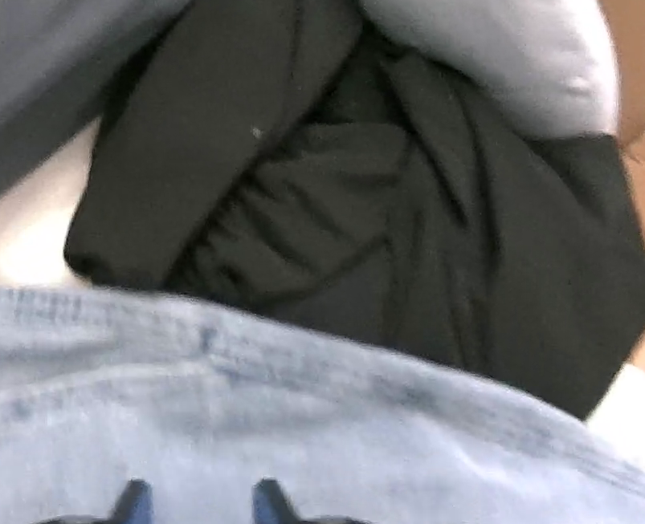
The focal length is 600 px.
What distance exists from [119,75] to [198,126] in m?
0.042

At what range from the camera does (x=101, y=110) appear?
0.675 feet

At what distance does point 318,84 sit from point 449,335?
10.2cm

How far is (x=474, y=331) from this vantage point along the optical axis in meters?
0.212

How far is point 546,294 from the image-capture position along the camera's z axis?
216 millimetres

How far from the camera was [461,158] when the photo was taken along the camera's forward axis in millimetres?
227

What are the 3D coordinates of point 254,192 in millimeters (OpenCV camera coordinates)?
(-22, -23, 199)

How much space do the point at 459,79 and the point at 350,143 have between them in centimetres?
6.0

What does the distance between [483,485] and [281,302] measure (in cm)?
9.5

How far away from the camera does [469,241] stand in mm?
220

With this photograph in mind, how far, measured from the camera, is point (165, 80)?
0.199 meters

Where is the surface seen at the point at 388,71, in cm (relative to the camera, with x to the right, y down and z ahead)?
(2.9, -7.8, 23.4)

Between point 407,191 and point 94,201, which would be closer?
point 94,201

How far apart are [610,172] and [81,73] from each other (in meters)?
0.202

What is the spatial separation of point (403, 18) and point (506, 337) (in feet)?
0.432

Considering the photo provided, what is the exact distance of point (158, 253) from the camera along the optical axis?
175mm

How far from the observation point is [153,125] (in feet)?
0.629

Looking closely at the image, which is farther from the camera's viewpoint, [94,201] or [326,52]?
[326,52]

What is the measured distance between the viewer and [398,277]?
21.0 centimetres

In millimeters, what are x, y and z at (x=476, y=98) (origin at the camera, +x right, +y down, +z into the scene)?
(65, -69, 236)
